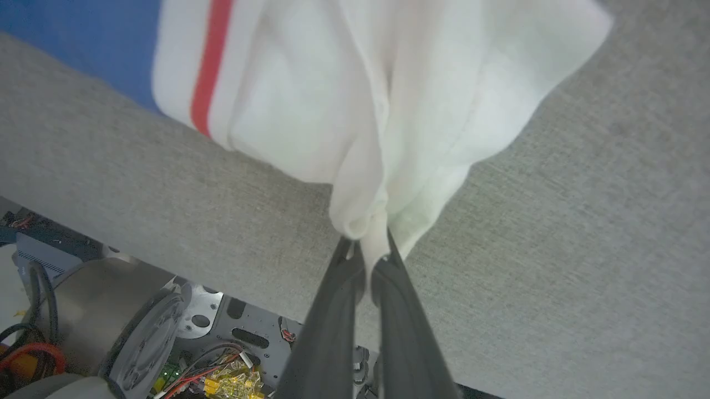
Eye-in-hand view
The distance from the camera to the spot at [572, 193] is 8.1 centimetres.
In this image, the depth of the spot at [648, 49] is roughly 6.2 centimetres.
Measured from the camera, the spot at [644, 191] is 7.8 centimetres away.
